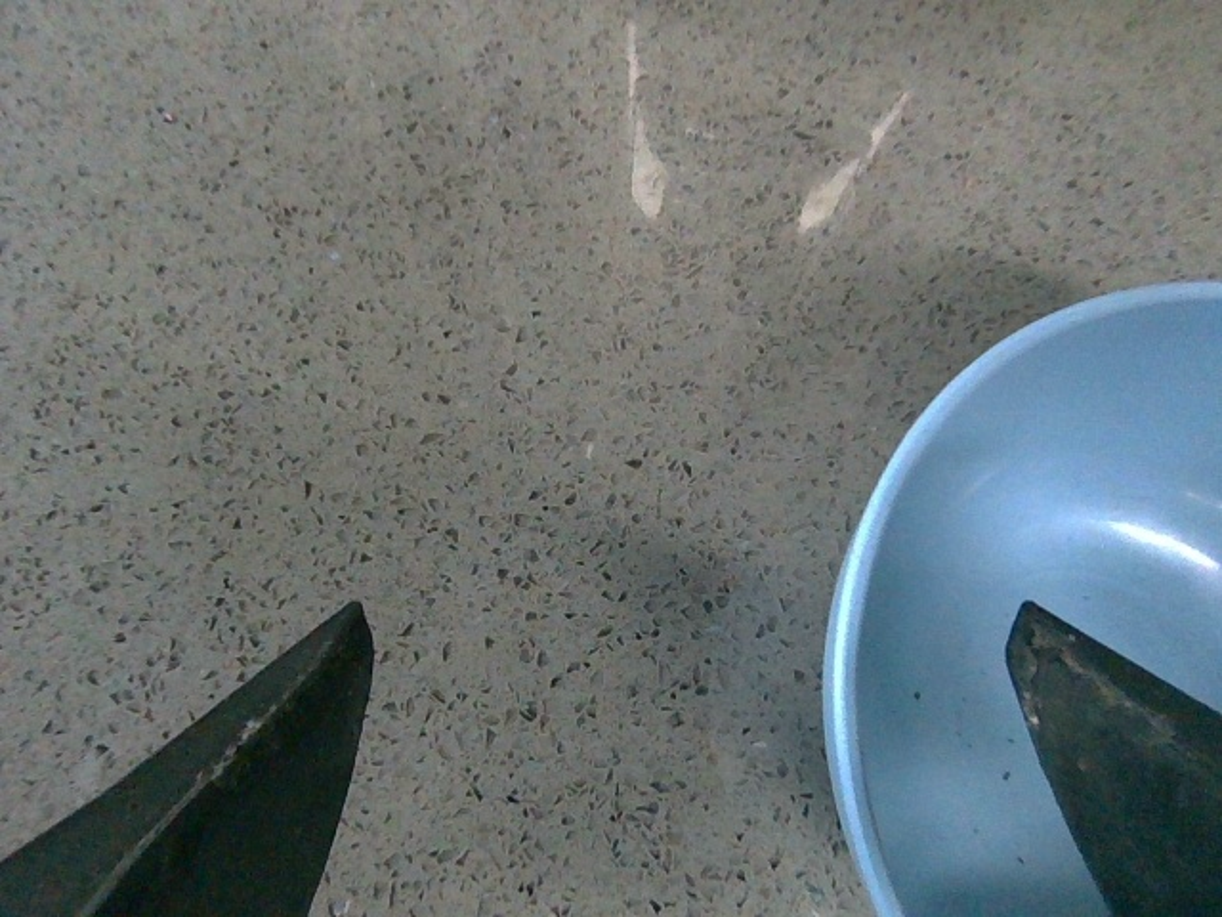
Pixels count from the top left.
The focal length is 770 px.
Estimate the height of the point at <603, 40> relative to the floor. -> ~0.0 in
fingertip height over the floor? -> ~2.2 in
